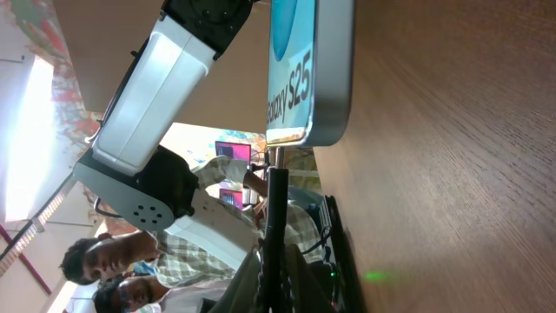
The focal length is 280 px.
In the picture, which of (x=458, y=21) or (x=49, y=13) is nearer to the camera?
(x=458, y=21)

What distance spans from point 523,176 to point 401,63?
0.784 ft

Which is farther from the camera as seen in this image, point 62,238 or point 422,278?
point 62,238

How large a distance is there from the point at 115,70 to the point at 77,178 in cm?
69.1

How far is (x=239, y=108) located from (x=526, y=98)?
763 mm

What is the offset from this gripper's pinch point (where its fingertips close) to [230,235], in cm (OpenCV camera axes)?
(-6.6, 8.2, 32.1)

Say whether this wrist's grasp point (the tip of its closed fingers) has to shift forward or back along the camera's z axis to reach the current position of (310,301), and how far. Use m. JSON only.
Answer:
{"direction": "back", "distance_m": 0.036}

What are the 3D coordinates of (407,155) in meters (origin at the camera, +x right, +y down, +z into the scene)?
(0.170, -0.001, 0.364)

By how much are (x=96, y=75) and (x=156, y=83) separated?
788mm

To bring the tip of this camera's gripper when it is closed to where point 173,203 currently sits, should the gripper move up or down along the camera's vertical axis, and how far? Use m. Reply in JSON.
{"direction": "down", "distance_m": 0.024}

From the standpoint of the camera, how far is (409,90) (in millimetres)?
370

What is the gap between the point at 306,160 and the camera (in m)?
2.650

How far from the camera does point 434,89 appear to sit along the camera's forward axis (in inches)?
12.47

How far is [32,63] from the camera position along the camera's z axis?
2.690 meters

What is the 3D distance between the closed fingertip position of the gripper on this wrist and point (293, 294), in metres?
0.035

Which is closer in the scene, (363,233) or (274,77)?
(274,77)

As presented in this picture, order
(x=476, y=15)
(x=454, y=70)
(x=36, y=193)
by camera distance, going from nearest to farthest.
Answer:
1. (x=476, y=15)
2. (x=454, y=70)
3. (x=36, y=193)

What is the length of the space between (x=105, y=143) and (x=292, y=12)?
292mm

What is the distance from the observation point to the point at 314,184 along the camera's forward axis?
2.658 meters

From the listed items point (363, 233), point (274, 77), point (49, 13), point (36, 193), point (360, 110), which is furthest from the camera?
point (36, 193)

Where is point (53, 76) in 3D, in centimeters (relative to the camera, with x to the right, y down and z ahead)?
(-222.4, -78.9, 279.5)

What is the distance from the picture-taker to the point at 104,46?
829mm

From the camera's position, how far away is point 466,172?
10.30 inches

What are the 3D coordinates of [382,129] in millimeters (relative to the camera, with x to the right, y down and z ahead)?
(167, -41, 437)

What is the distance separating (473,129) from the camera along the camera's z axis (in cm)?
25.6

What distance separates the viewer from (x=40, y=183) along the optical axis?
3.195 meters

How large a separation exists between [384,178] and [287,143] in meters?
0.384
